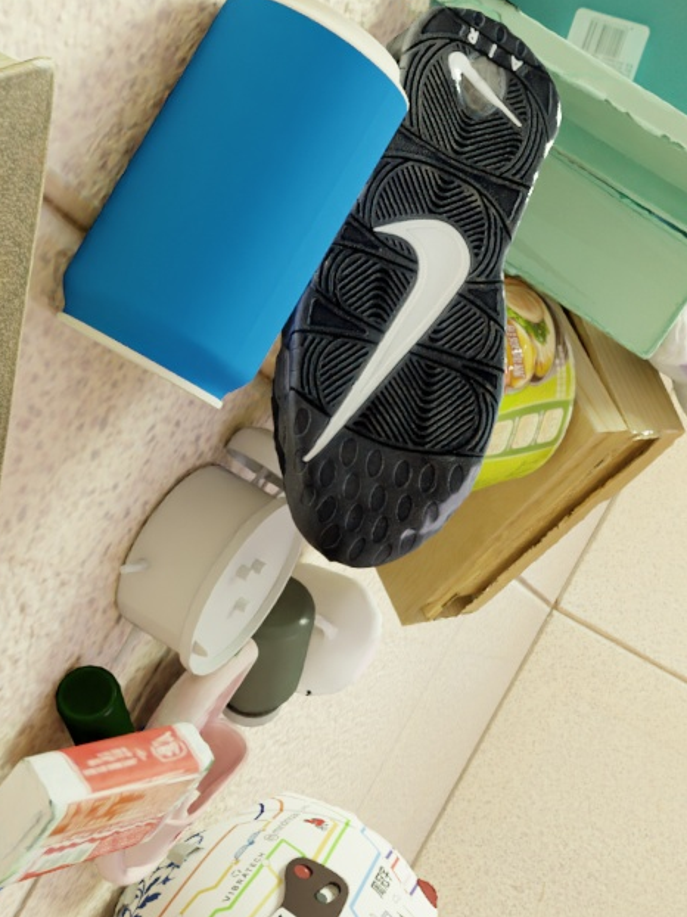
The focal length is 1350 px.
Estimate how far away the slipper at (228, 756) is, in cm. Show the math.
Edges: (257, 647), (103, 879)
Physical size across the line of sight ≈ 17.3 cm
Size in the image = √((257 − 103)² + (879 − 647)²) = 278 px
Depth = focal length × physical size / size in the image = 1350 × 17.3 / 278 = 84.0 cm
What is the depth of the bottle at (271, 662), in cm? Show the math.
Edges: (298, 579), (243, 725)
Physical size across the line of sight ≈ 10.1 cm
Size in the image = √((298 − 243)² + (725 − 579)²) = 156 px
Depth = focal length × physical size / size in the image = 1350 × 10.1 / 156 = 87.4 cm
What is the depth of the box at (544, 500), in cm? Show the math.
Edges: (594, 327), (407, 625)
Physical size across the line of sight ≈ 22.4 cm
Size in the image = √((594 − 407)² + (625 − 327)²) = 352 px
Depth = focal length × physical size / size in the image = 1350 × 22.4 / 352 = 85.9 cm
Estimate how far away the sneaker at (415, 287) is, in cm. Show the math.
Edges: (464, 7), (344, 566)
Physical size across the line of sight ≈ 26.3 cm
Size in the image = √((464 − 344)² + (566 − 7)²) = 572 px
Depth = focal length × physical size / size in the image = 1350 × 26.3 / 572 = 62.1 cm
